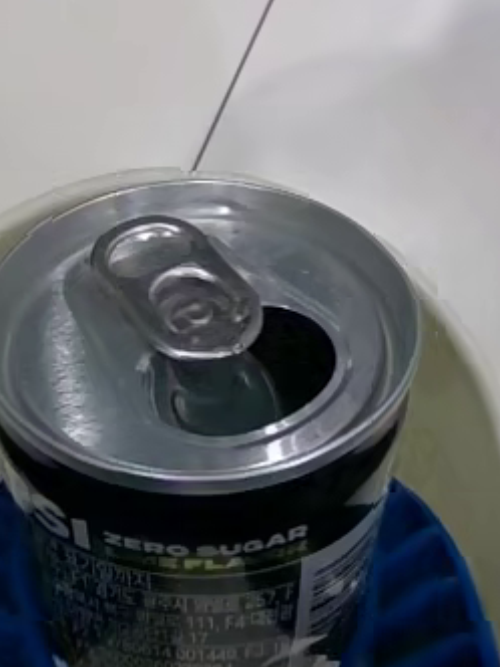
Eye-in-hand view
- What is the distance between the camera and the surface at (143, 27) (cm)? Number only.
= 50.8
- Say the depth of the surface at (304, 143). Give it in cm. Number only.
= 48.4
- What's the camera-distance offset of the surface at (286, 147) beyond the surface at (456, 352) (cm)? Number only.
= 25.3
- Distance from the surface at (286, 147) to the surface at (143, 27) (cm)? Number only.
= 13.1
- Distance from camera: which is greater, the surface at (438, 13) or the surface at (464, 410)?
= surface at (438, 13)
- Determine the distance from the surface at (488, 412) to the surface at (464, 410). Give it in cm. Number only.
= 1.2
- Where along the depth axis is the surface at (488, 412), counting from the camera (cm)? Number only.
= 22.7
